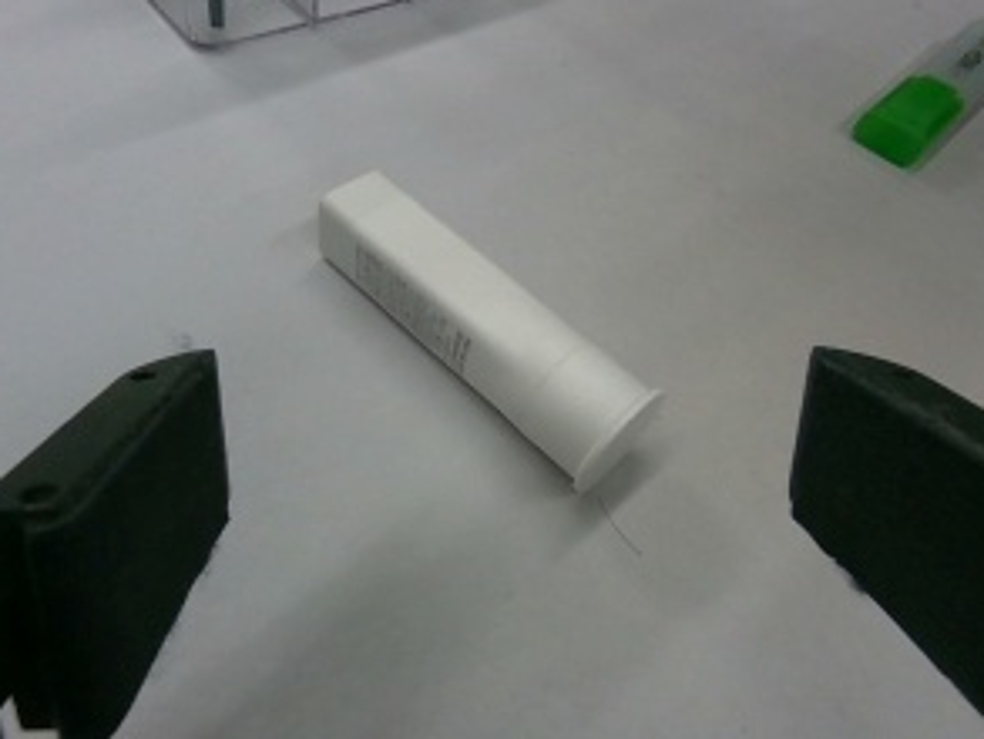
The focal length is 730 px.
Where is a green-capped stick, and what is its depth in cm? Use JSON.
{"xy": [938, 89], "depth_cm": 26.2}
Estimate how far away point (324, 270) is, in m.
0.182
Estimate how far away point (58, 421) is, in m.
0.146
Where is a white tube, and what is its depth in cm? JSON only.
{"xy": [481, 327], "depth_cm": 15.2}
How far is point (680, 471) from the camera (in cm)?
16.1
